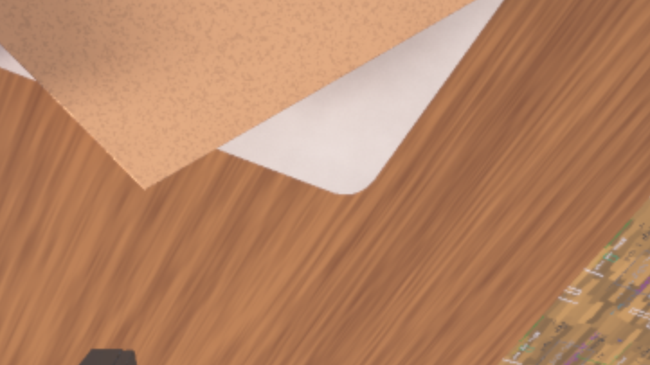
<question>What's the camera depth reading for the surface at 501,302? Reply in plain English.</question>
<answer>Seen from the camera, the surface at 501,302 lies at a depth of 44.5 centimetres.</answer>
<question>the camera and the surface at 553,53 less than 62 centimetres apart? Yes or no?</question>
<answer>Yes.</answer>
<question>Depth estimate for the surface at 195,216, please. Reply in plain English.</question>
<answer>Measured from the camera, the surface at 195,216 is 36.7 centimetres away.</answer>
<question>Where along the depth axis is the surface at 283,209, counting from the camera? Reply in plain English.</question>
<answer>The surface at 283,209 has a depth from the camera of 37.4 centimetres.</answer>
